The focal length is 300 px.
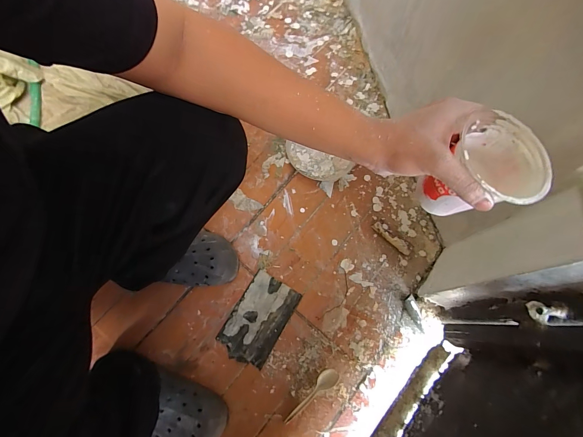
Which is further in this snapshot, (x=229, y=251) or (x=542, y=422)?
(x=229, y=251)

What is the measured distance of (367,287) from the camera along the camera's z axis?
0.667 m

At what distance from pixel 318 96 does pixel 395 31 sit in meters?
0.559

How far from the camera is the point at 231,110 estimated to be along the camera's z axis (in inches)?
12.39

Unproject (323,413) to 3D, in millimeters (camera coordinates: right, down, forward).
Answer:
(64, 390, 592)

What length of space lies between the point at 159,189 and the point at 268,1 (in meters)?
0.869

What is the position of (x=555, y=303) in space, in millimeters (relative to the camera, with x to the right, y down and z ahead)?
(314, 102, 353)

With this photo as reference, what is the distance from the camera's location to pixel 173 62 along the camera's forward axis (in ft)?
0.912

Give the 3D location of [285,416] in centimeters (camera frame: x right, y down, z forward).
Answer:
(-1.3, 39.2, 58.5)

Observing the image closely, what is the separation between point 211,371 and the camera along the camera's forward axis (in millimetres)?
608

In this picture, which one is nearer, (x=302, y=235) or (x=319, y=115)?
(x=319, y=115)

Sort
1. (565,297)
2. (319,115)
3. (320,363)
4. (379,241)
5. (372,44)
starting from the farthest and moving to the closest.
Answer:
(372,44), (379,241), (320,363), (565,297), (319,115)

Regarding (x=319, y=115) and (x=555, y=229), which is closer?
(x=319, y=115)

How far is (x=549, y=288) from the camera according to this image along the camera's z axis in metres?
0.355

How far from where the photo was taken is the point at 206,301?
0.650 metres

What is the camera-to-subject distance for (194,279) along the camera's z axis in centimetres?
61.1

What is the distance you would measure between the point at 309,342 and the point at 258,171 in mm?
415

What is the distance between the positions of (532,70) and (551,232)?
8.28 inches

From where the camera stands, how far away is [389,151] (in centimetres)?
29.1

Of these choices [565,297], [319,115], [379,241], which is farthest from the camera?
[379,241]

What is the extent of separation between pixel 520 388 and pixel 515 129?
0.302 m

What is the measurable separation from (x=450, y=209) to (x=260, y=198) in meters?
0.466

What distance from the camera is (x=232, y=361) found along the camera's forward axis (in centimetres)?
61.5
